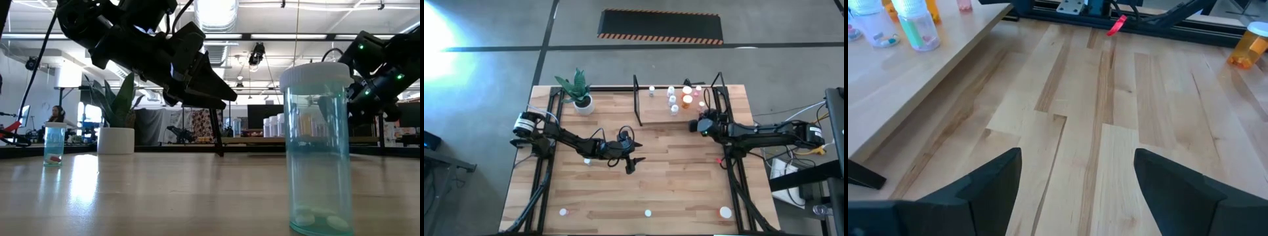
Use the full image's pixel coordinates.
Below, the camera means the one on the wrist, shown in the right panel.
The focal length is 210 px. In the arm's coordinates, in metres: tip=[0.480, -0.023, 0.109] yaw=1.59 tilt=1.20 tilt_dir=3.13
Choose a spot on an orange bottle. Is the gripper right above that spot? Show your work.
Orange bottle: at (1249, 45)
Spot straight below the gripper: (1062, 230)
Error right in the picture: about 0.308 m
Error up in the picture: about 0.278 m
Picture right, in the arm's axes = (cos(yaw), sin(yaw)) = (cos(1.59), sin(1.59)) = (-0.019, 1.000)
Picture up, in the arm's axes = (-sin(yaw), cos(yaw)) = (-1.000, -0.019)
Move = error right * picture right + error up * picture up = 0.308 * (-0.019, 1.000) + 0.278 * (-1.000, -0.019) = (-0.284, 0.303) m
Goal = tip + move = (0.480, -0.023) + (-0.284, 0.303) = (0.196, 0.280) m
Distance to move = sqrt((-0.284)^2 + 0.303^2) = 0.415 m
Lined up (within 0.02 m)? 0.415 >= 0.02, so no
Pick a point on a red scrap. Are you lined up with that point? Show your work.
Red scrap: at (1116, 25)
Spot straight below the gripper: (1062, 230)
Error right in the picture: about 0.107 m
Error up in the picture: about 0.374 m
Picture right, in the arm's axes = (cos(yaw), sin(yaw)) = (cos(1.59), sin(1.59)) = (-0.019, 1.000)
Picture up, in the arm's axes = (-sin(yaw), cos(yaw)) = (-1.000, -0.019)
Move = error right * picture right + error up * picture up = 0.107 * (-0.019, 1.000) + 0.374 * (-1.000, -0.019) = (-0.376, 0.100) m
Goal = tip + move = (0.480, -0.023) + (-0.376, 0.100) = (0.104, 0.077) m
Distance to move = sqrt((-0.376)^2 + 0.100^2) = 0.389 m
Lined up (within 0.02 m)? 0.389 >= 0.02, so no
